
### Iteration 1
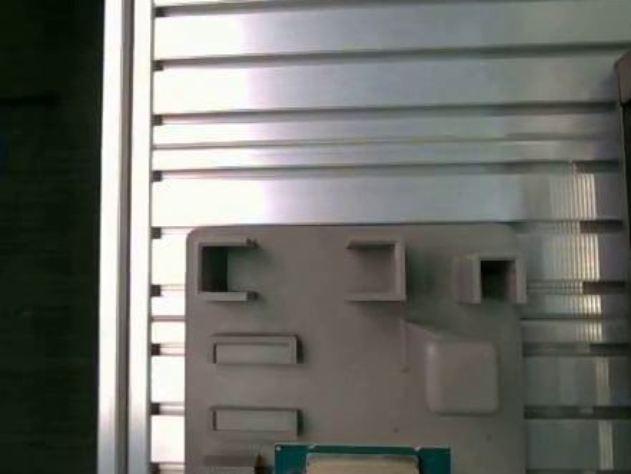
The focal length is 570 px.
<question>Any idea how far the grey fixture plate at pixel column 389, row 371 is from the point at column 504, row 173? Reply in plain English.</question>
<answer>The vector from the grey fixture plate at pixel column 389, row 371 to the point at column 504, row 173 has a length of 15.1 centimeters.</answer>
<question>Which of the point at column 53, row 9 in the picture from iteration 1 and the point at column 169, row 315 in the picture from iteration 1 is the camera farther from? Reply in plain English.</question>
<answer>In terms of distance to the camera, between the point at column 53, row 9 in the picture from iteration 1 and the point at column 169, row 315 in the picture from iteration 1 the larger belongs to the point at column 53, row 9 in the picture from iteration 1.</answer>
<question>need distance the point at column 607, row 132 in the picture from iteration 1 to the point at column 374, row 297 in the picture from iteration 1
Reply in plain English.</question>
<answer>The direct distance between the point at column 607, row 132 in the picture from iteration 1 and the point at column 374, row 297 in the picture from iteration 1 works out to 19.6 centimeters.</answer>

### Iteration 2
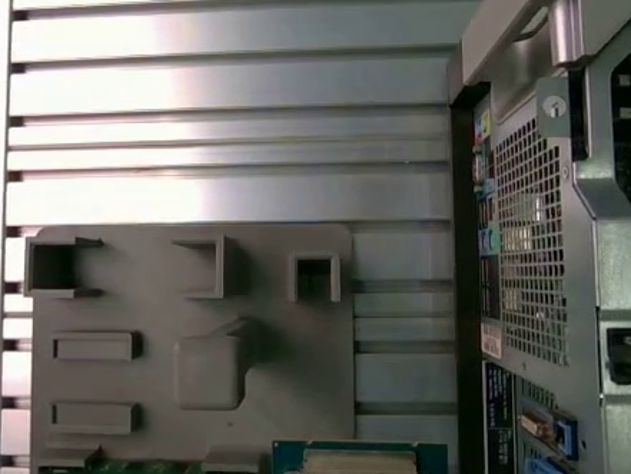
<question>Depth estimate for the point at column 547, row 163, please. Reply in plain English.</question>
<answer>The point at column 547, row 163 appears at a camera distance of 25.1 centimeters.</answer>
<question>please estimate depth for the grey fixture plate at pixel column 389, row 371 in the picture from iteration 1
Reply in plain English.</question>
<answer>The grey fixture plate at pixel column 389, row 371 in the picture from iteration 1 appears at a camera distance of 36.9 centimeters.</answer>
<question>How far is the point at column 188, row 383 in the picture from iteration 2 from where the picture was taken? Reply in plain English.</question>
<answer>Seen from the camera, the point at column 188, row 383 in the picture from iteration 2 lies at a depth of 23.3 centimeters.</answer>
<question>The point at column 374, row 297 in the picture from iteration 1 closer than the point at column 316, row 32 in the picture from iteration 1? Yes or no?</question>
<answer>yes</answer>
